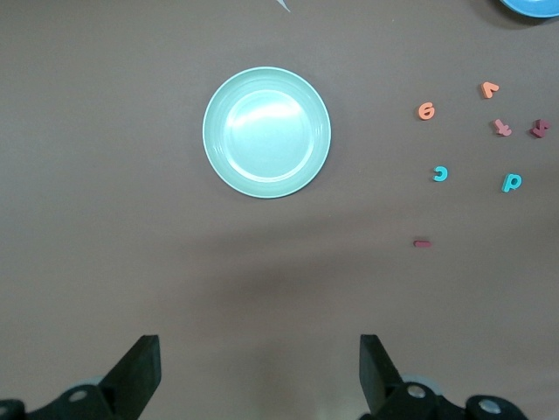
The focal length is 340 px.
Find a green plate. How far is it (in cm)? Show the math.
Position in the image: (266, 131)
Opposite edges: (266, 67), (266, 198)
Size in pixels = 198 - 67 = 131 px
Actual size ≈ 19.8 cm
Depth = focal length × actual size / size in pixels = 340 × 19.8 / 131 = 51.4 cm
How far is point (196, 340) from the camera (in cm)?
60.5
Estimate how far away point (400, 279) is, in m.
0.594
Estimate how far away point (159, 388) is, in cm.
61.9
